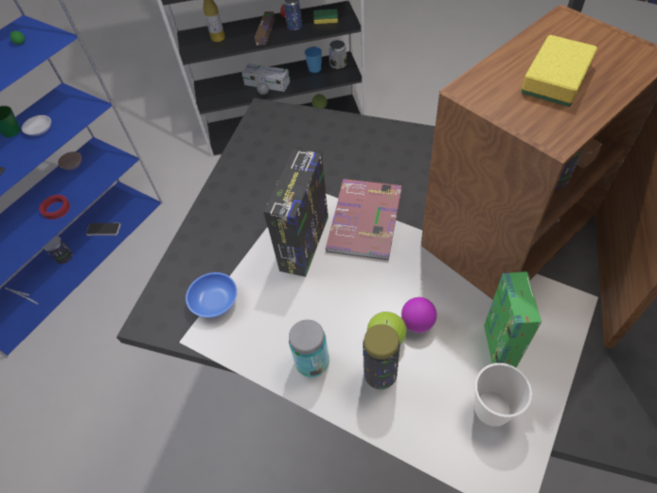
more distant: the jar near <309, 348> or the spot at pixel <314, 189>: The spot at pixel <314, 189>
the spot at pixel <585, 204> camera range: 112.0 cm
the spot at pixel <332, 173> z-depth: 125.2 cm
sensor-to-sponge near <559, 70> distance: 75.9 cm
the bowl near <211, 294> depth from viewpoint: 107.3 cm
